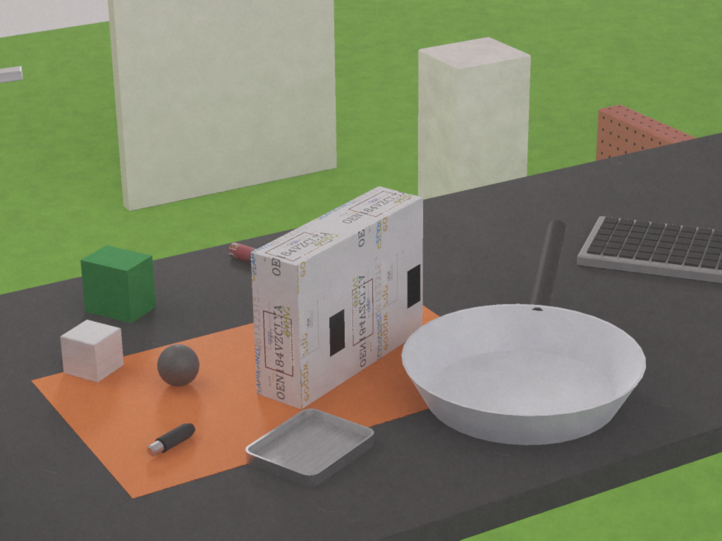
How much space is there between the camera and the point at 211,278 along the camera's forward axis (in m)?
1.900

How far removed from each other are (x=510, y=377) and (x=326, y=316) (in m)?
0.203

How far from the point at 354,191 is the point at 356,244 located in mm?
3071

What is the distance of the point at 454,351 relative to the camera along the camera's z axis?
1.693 meters

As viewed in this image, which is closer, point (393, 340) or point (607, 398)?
point (607, 398)

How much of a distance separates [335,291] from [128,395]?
235 millimetres

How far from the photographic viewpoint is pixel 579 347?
66.60 inches

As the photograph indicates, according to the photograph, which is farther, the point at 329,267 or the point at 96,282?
the point at 96,282

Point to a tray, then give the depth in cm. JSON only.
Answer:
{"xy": [309, 447], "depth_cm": 153.8}

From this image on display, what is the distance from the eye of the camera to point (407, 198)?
1.699 meters

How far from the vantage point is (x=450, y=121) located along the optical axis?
3.925 m

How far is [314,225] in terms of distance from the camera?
1634 mm

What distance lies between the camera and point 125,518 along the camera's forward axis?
1437mm

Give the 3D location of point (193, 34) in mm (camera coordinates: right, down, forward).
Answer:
(-458, -647, 4466)

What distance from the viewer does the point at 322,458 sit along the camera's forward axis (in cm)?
151.9

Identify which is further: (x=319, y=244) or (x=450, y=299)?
(x=450, y=299)

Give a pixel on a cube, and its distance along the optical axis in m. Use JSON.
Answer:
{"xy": [92, 351], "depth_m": 1.653}

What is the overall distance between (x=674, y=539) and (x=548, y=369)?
1.488 meters

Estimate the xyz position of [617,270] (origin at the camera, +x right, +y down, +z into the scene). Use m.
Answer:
(0.299, 0.000, 1.906)
